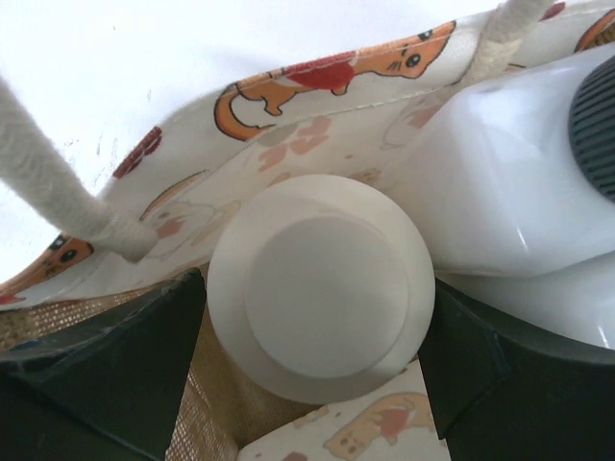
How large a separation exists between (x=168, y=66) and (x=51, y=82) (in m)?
0.076

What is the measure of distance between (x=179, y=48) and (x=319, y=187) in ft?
0.662

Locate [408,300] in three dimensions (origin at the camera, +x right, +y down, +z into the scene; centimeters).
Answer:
(2.4, 1.6, 9.1)

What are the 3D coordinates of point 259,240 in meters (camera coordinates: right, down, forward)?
(-0.012, 0.002, 0.094)

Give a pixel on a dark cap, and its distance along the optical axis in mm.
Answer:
(599,125), 71 mm

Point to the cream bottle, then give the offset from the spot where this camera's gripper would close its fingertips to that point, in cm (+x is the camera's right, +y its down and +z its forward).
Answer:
(322, 289), offset (0.5, -0.4, -5.9)

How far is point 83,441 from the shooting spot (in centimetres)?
7.2

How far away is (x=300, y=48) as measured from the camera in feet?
0.811

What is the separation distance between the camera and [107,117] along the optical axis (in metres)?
0.240

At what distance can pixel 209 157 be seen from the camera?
110 mm

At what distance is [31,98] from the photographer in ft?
0.786

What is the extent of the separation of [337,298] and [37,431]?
0.062 meters

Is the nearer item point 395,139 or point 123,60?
point 395,139

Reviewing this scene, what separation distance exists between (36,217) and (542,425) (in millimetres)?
276

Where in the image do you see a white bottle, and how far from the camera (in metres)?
[500, 202], 0.080 metres

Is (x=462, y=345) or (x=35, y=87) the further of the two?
(x=35, y=87)

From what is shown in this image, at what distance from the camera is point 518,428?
2.84 inches

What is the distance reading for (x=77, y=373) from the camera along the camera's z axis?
0.068 meters

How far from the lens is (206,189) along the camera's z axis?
0.121m

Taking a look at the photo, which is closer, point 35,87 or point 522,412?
point 522,412
